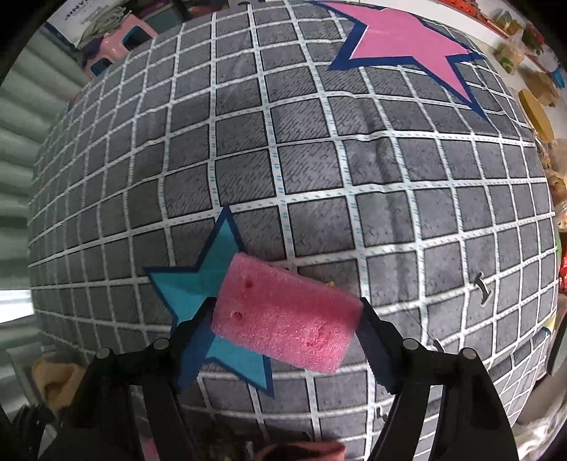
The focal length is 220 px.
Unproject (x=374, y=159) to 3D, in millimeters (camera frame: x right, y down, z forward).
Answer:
(55, -52, 122)

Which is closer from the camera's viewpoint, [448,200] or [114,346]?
[448,200]

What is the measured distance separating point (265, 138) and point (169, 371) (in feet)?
0.452

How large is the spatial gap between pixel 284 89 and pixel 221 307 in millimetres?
149

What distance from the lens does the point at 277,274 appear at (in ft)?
0.347

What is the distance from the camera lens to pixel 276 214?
0.128m

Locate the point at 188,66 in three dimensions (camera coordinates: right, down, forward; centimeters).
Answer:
(-9.1, -16.3, 13.8)

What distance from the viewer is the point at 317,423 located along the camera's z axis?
0.122m

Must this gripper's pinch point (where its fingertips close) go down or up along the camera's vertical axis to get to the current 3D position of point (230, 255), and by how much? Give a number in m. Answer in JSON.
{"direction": "up", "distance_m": 0.028}

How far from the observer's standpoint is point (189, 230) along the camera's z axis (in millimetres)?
134

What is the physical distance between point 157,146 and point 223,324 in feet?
0.468

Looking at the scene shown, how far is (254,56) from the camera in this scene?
13.3cm

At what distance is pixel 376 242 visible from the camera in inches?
4.80

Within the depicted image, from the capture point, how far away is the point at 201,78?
0.451 ft

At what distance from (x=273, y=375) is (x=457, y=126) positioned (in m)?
0.232

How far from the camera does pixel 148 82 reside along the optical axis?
14.3cm

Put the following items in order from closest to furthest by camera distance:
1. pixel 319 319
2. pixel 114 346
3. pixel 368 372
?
pixel 319 319 < pixel 368 372 < pixel 114 346

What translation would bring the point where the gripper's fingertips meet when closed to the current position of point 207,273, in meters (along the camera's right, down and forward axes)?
(-0.052, -0.016, 0.004)

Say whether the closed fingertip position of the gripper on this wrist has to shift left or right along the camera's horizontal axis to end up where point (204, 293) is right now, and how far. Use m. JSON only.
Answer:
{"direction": "left", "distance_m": 0.055}

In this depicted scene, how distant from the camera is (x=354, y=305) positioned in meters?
0.102

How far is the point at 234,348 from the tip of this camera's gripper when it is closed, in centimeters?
5.0

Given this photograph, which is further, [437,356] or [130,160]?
[130,160]

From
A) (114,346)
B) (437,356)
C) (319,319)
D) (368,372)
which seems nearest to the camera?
(437,356)

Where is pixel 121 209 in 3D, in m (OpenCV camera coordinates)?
(-0.137, -0.027, 0.142)

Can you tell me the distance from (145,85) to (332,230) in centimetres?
22.8

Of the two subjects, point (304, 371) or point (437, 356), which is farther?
point (304, 371)

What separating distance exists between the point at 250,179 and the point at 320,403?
0.525 feet
